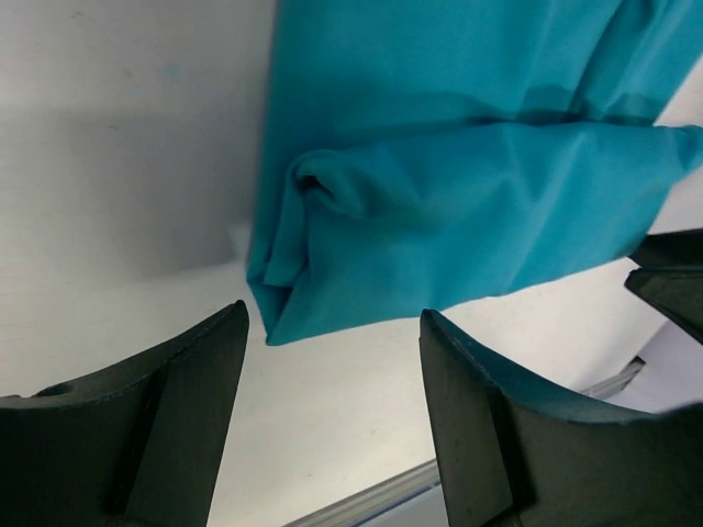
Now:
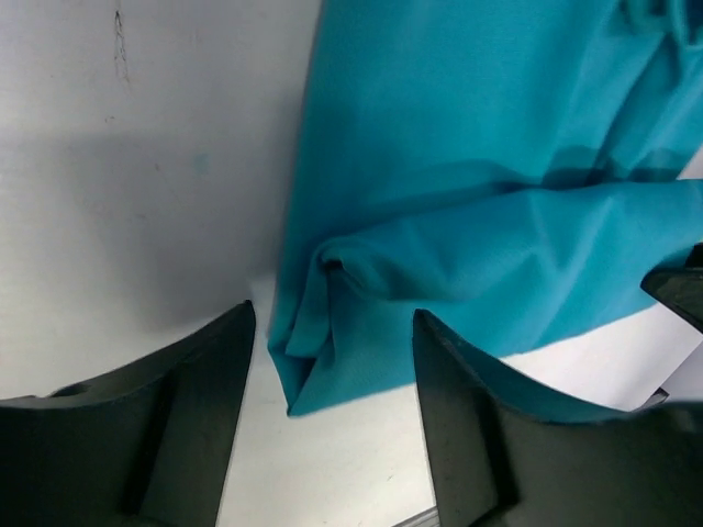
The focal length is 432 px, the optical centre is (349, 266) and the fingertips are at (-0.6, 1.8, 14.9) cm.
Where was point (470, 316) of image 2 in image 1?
[446, 247]
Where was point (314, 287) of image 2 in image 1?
[290, 210]
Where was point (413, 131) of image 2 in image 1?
[386, 56]
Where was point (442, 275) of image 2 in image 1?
[414, 194]
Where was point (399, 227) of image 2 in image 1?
[373, 148]
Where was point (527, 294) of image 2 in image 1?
[501, 225]
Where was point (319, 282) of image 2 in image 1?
[295, 204]
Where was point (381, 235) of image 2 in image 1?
[355, 154]
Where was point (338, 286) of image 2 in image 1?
[314, 207]
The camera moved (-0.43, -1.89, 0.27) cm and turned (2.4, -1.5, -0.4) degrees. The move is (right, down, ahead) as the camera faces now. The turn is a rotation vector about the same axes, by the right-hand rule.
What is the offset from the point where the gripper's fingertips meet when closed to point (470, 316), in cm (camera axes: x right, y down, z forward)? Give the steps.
Same point in image 1: (446, 247)
Lens distortion: small
Corrected for the turn = (446, 247) rotated by (-2.4, 1.5, 0.4) degrees = (458, 266)
Parallax in y = 266 - 316 = -50 px
Pixels from centre = 266 - 266 = 0 px
Depth = (focal length * move down - pixels from centre * move ahead) / parallax = (432 * (-1.89) - 0 * 0.27) / (-50) = (-816.48 - 0) / (-50) = -816.48 / (-50) = 16.3 cm
Right of the camera = (x - centre x) * depth / focal length = (470 - 349) * 16.3 / 432 = 4.6 cm
Down from the camera = (y - centre y) * depth / focal length = (316 - 266) * 16.3 / 432 = 1.9 cm
From the fingertips = (right, down, depth) - fingertips = (4.6, 1.9, 16.3) - (-0.6, 1.8, 14.9) = (5.2, 0.1, 1.4) cm
Would the fingertips close on that exact spot? no
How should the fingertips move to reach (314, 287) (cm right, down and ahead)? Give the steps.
Same point in image 1: (290, 210)
Lens distortion: small
Corrected for the turn = (290, 210) rotated by (-2.4, 1.5, 0.4) degrees = (302, 228)
Parallax in y = 228 - 287 = -59 px
Pixels from centre = 228 - 266 = -38 px
Depth = (focal length * move down - pixels from centre * move ahead) / parallax = (432 * (-1.89) - (-38) * 0.27) / (-59) = (-816.48 - (-10.26)) / (-59) = -806.22 / (-59) = 13.7 cm
Right of the camera = (x - centre x) * depth / focal length = (314 - 349) * 13.7 / 432 = -1.1 cm
Down from the camera = (y - centre y) * depth / focal length = (287 - 266) * 13.7 / 432 = 0.7 cm
From the fingertips = (right, down, depth) - fingertips = (-1.1, 0.7, 13.7) - (-0.6, 1.8, 14.9) = (-0.5, -1.1, -1.2) cm
Would the fingertips close on that exact spot? maybe
